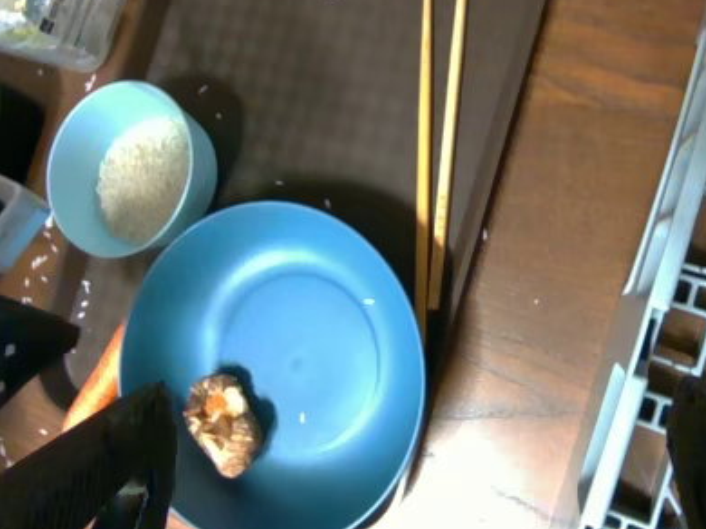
Operator: How wide does the brown food scrap measure? Answer in centimetres.
Robot: 3.8
Operator: The length of the brown food scrap is what? Answer in centimetres.
Robot: 6.4
Operator: Give me the depth of the brown food scrap. Answer in centimetres.
Robot: 37.5
Operator: From the light-blue cup @ 125,104, how far is the brown food scrap @ 218,413? Answer in centimetres.
Robot: 22.8
